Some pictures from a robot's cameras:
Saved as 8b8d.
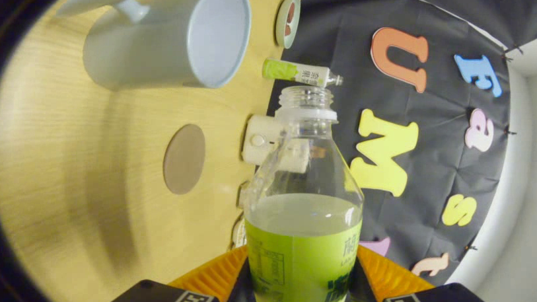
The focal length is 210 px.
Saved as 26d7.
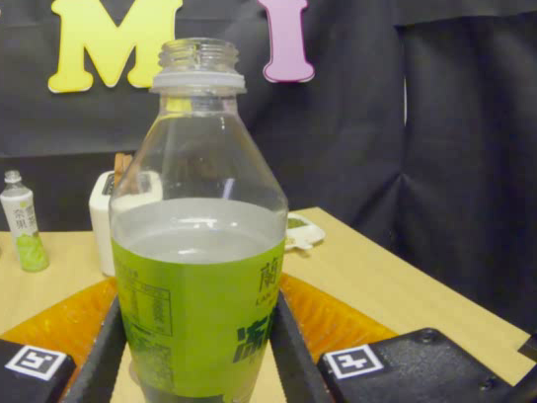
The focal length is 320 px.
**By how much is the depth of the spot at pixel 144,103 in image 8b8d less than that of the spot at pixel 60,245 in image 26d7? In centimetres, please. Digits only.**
39.6

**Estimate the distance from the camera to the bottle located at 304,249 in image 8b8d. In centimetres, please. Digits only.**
8.2

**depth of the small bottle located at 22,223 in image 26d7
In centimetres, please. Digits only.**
43.4

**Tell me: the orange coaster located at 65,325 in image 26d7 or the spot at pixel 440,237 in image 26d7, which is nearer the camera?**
orange coaster located at 65,325 in image 26d7

